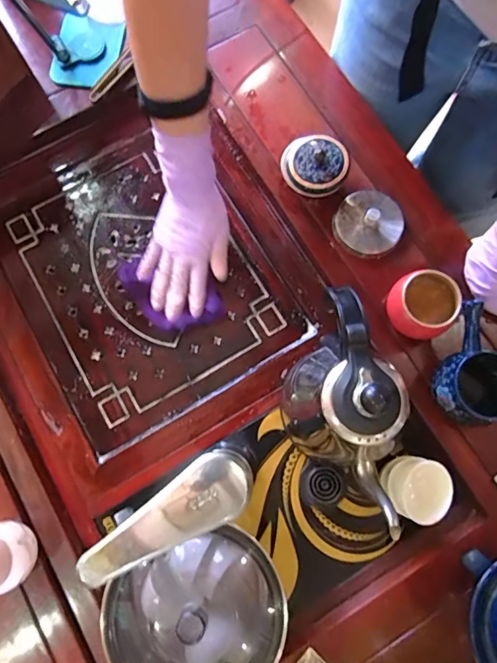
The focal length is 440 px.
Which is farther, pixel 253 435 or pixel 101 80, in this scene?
pixel 101 80

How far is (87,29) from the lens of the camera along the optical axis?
1.978ft

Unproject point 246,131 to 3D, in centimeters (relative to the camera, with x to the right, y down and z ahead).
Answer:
(-0.2, -26.2, 57.9)

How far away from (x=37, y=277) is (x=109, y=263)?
0.094 meters

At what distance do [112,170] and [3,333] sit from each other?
25.8cm

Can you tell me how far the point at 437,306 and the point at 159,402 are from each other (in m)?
0.347

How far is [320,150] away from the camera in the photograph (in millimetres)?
523

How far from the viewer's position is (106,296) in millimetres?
566

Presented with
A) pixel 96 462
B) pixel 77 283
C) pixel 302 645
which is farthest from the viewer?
pixel 77 283

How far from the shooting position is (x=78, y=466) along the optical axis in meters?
0.515

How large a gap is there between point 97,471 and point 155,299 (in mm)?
214

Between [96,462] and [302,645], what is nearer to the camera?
[302,645]

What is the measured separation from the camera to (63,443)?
0.522 meters

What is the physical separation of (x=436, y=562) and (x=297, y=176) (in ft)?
1.522

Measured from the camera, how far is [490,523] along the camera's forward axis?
1.575ft

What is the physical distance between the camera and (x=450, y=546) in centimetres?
47.7

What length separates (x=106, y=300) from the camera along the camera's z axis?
22.24 inches

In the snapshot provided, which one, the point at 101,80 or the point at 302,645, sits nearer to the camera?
the point at 302,645

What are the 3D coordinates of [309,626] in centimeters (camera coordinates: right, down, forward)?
(6.4, 31.2, 46.7)

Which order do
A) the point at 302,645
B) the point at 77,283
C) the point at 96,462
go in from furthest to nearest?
the point at 77,283
the point at 96,462
the point at 302,645

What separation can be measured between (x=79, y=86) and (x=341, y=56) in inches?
13.81

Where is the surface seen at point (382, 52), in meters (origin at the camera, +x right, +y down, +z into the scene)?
(0.158, -0.328, 0.520)

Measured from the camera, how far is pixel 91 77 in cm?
59.4
